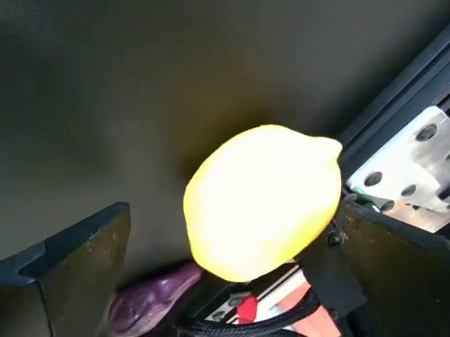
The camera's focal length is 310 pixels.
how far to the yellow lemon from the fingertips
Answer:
15 mm
